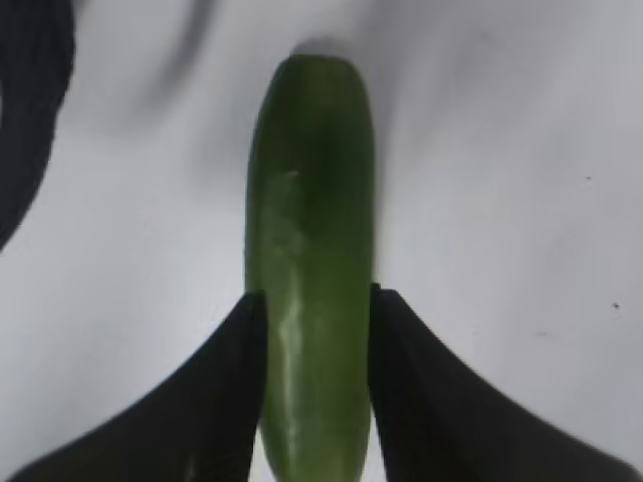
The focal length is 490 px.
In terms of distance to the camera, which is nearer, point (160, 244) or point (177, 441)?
point (177, 441)

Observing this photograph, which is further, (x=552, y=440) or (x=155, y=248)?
(x=155, y=248)

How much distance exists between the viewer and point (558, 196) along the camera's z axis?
0.672ft

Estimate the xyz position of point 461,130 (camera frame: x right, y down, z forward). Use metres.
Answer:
(0.055, -0.037, 0.198)

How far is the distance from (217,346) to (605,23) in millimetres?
189

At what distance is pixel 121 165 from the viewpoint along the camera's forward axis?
200 mm

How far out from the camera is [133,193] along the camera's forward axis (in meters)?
0.203

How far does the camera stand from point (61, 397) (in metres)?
0.225

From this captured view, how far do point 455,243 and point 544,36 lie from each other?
8.7 cm

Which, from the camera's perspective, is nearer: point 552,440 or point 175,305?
point 552,440

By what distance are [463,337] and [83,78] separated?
0.190 meters

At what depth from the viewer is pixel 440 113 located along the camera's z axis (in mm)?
197

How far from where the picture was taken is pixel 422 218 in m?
0.207

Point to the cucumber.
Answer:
[311,251]

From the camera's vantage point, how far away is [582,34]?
19.1 cm

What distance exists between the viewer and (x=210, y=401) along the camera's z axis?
74 mm

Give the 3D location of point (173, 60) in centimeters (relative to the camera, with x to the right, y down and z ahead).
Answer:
(-5.8, -6.2, 19.1)

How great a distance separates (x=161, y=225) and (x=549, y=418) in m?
0.194
